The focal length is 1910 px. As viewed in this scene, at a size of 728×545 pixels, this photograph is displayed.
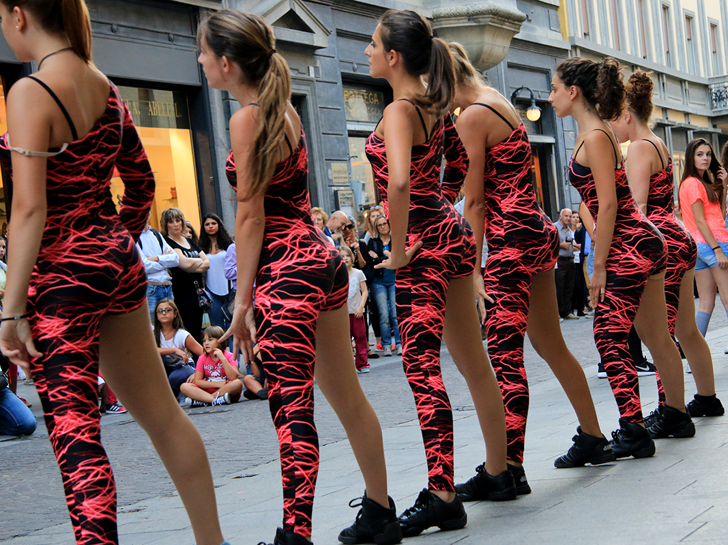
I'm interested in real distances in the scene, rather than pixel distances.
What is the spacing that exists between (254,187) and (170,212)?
16.9m

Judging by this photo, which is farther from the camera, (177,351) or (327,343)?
(177,351)

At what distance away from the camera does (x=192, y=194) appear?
30.9 m

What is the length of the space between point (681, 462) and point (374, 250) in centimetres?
1764

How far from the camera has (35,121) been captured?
5.37 metres

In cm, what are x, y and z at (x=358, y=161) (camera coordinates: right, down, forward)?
(-11, -218, 3728)

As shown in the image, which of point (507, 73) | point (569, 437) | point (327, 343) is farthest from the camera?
point (507, 73)

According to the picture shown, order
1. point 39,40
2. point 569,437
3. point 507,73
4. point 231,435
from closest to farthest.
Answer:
point 39,40
point 569,437
point 231,435
point 507,73

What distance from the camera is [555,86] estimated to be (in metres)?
10.2

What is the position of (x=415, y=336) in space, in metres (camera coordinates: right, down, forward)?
(0.20, 0.25, 7.49)

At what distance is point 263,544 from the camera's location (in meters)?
6.45

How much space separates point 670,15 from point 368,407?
6601 cm

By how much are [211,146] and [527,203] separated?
22.3 meters

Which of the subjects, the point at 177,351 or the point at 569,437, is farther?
the point at 177,351

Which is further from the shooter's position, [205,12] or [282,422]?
[205,12]

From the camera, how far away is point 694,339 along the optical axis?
37.0 feet

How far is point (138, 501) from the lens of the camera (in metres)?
10.5

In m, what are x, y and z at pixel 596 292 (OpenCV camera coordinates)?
(1.20, 0.10, 9.83)

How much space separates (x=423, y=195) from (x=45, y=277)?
8.21 ft

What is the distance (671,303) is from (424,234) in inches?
146

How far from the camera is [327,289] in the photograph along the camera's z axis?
6.64 m

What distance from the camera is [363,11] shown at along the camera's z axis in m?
38.1

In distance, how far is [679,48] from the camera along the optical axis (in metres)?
72.0
